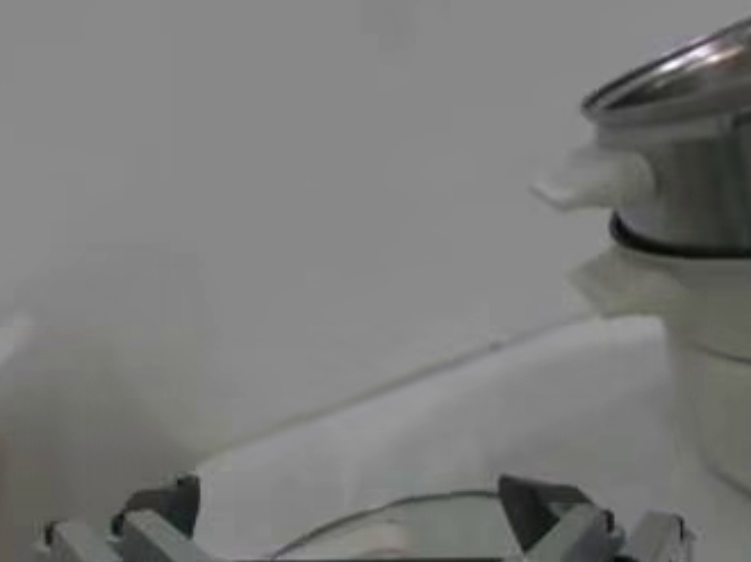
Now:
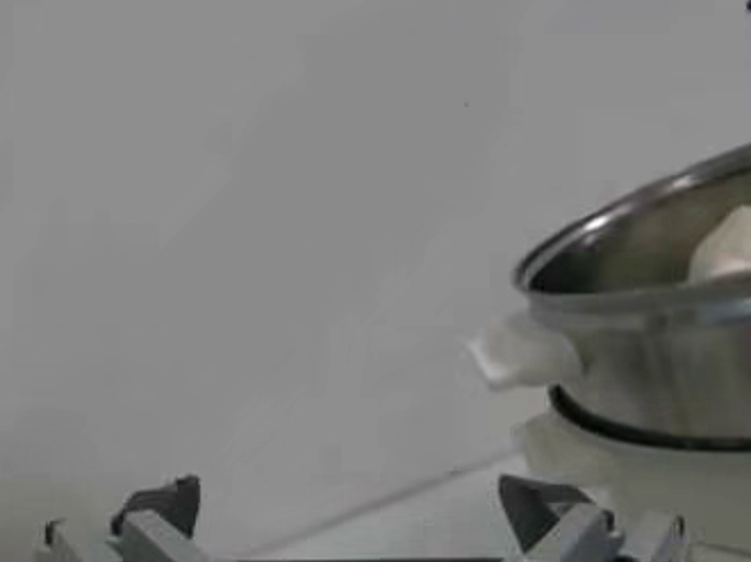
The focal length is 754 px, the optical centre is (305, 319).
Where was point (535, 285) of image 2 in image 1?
[605, 110]
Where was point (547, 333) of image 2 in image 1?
[616, 155]
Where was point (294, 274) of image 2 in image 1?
[338, 140]
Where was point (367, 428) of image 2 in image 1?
[407, 301]
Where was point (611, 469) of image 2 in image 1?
[677, 292]
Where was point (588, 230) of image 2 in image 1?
[660, 73]
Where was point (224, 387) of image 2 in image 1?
[264, 256]
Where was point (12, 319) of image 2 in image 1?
[52, 183]
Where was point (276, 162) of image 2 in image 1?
[322, 21]
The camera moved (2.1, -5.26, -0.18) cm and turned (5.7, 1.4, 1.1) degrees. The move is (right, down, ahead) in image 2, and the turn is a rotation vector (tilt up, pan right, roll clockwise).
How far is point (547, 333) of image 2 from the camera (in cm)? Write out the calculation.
In image 1: (616, 155)
Lens distortion: small
With the camera's turn undone = (616, 155) rotated by (-5.7, -1.4, -1.1) degrees = (587, 228)
Disparity in y = 228 − 333 = -105 px
Pixels from centre = 228 − 319 = -91 px
Depth = (focal length × move down − pixels from centre × move ahead) / disparity = (754 × (-5.26) − (-91) × (-0.18)) / (-105) = (-3966.04 − 16.38) / (-105) = -3982.42 / (-105) = 37.9 cm
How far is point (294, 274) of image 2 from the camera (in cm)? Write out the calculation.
In image 1: (338, 140)
Lens distortion: small
With the camera's turn undone = (338, 140) rotated by (-5.7, -1.4, -1.1) degrees = (316, 217)
Disparity in y = 217 − 274 = -57 px
Pixels from centre = 217 − 319 = -102 px
Depth = (focal length × move down − pixels from centre × move ahead) / disparity = (754 × (-5.26) − (-102) × (-0.18)) / (-57) = (-3966.04 − 18.36) / (-57) = -3984.4 / (-57) = 69.9 cm
